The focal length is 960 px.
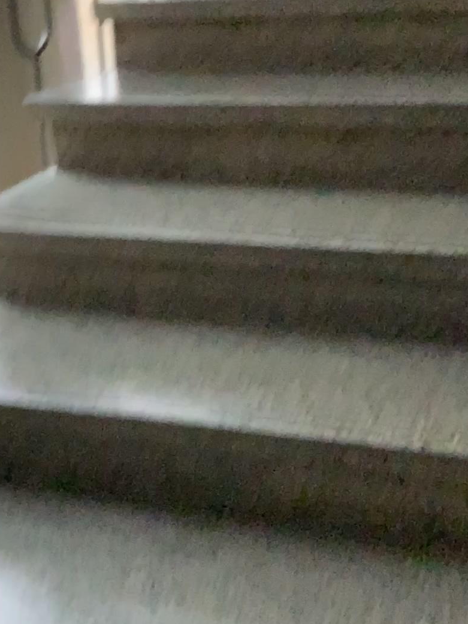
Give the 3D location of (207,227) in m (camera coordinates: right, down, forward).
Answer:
(-0.04, -0.14, 1.61)

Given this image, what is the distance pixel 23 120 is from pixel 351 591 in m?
1.71

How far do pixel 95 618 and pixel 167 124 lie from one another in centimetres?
100

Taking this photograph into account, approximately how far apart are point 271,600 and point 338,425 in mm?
243

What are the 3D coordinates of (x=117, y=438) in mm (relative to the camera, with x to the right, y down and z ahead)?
(-169, 184, 1396)

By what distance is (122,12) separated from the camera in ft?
6.94

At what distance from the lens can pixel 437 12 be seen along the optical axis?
76.3 inches

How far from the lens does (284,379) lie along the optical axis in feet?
4.60

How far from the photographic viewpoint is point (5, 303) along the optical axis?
1.73 metres

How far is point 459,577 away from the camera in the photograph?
4.04 feet

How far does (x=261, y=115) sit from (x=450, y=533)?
85 cm

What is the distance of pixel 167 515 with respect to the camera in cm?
138

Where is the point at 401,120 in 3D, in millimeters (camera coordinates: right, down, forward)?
(294, -339, 1698)

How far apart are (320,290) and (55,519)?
544 mm

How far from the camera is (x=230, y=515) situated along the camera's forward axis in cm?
137

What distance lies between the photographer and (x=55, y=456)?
4.79 feet

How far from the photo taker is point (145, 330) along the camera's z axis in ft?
5.19
